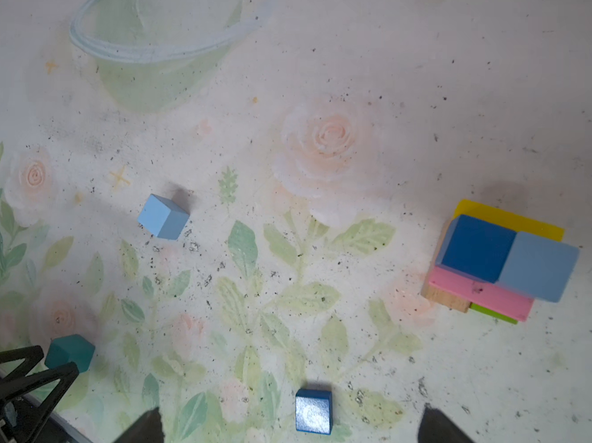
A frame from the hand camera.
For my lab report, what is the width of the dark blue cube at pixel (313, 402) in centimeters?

3.1

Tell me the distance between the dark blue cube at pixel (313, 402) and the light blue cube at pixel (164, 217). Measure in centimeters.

20.9

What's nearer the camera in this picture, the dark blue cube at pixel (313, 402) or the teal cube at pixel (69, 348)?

dark blue cube

